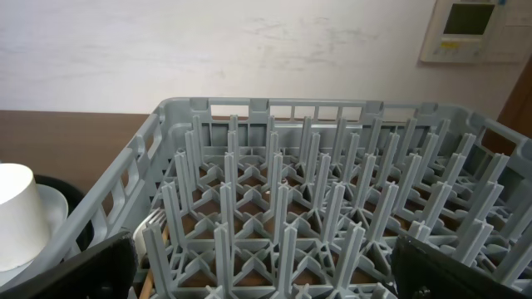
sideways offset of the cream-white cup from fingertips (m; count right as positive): -0.22
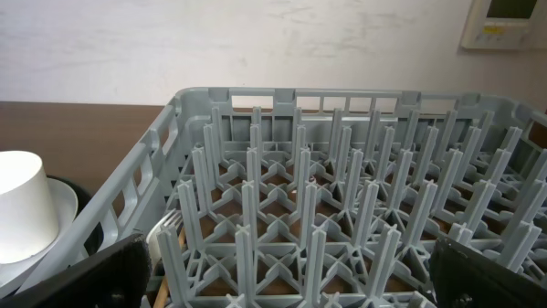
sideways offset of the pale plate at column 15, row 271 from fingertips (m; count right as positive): -0.24
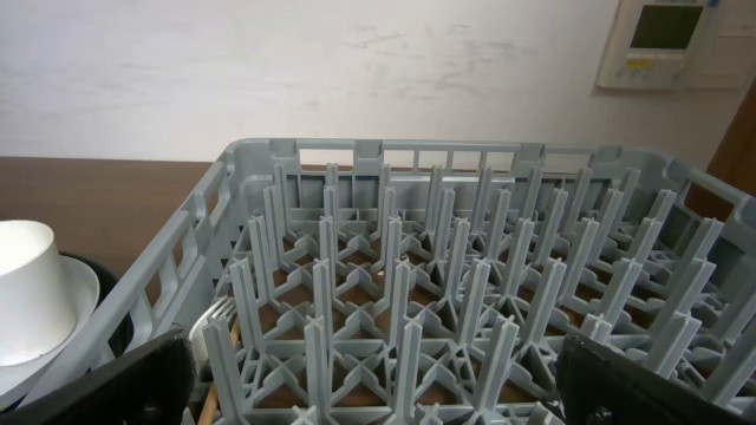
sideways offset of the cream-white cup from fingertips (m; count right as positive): -0.22
